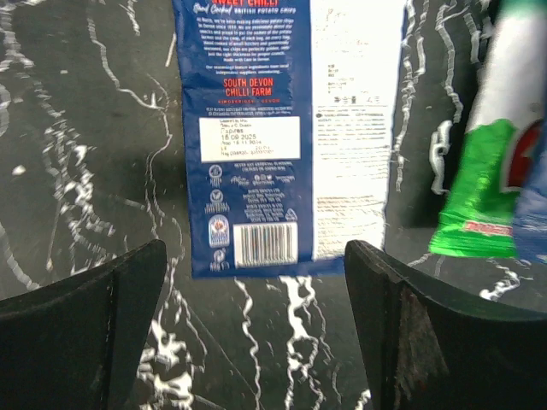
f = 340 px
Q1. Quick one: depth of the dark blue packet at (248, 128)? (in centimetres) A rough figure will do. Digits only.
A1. 20

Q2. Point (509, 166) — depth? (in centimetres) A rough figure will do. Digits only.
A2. 21

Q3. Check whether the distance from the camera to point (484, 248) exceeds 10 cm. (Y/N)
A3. Y

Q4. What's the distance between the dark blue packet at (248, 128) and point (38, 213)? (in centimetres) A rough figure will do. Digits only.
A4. 14

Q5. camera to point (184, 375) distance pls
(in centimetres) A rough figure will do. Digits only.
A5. 25

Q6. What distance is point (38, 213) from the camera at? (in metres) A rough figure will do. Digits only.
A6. 0.20

